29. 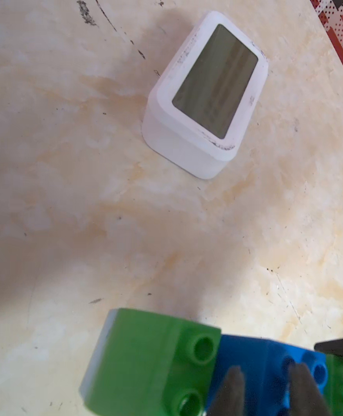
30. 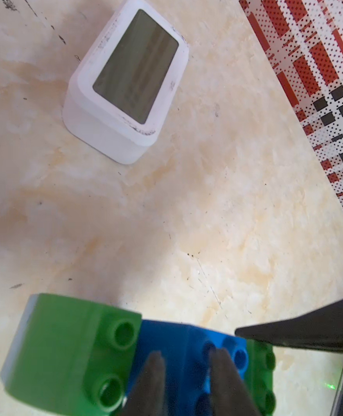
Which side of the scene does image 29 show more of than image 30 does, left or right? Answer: left
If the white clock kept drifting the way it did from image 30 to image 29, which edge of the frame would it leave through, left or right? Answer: right
